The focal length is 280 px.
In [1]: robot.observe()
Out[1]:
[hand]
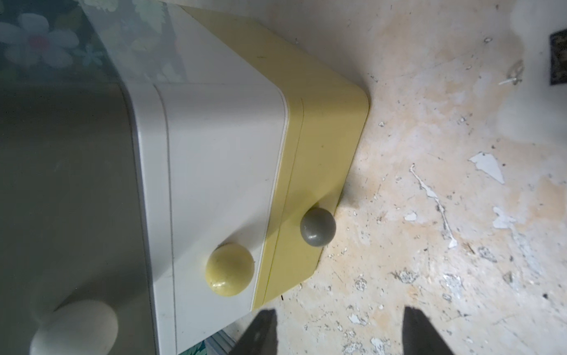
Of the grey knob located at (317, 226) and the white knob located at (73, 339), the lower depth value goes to the white knob.
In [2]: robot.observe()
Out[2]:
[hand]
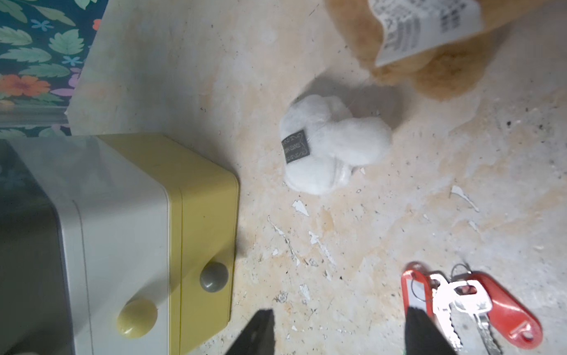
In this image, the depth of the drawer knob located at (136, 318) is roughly 0.264 meters.
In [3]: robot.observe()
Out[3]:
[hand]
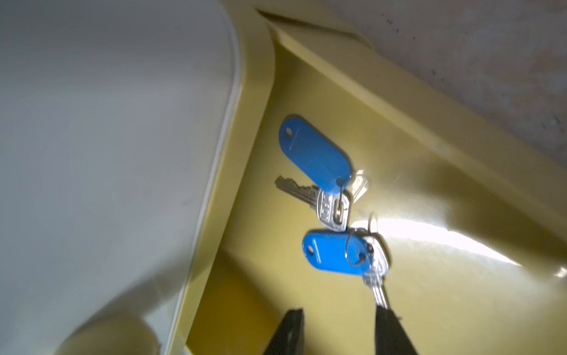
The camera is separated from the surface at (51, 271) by 0.074 meters.
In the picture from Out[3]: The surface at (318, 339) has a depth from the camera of 0.192 meters.
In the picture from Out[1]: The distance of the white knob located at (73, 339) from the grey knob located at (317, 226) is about 0.139 meters.
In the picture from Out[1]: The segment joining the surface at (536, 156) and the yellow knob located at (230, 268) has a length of 0.178 meters.
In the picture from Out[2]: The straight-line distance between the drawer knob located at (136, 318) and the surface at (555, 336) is 0.306 meters.
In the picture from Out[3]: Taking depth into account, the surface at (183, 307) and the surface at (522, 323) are 0.148 meters apart.
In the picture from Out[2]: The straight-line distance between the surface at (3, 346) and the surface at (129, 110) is 0.366 meters.
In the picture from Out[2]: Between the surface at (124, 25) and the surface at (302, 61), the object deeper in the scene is the surface at (124, 25).
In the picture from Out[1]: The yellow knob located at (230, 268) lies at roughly 0.176 meters from the camera.
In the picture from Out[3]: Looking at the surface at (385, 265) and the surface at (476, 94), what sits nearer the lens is the surface at (476, 94).
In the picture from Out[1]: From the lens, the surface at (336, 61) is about 0.218 meters away.
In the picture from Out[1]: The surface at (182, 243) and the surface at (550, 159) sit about 0.195 meters from each other.
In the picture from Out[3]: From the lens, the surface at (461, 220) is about 0.107 meters away.
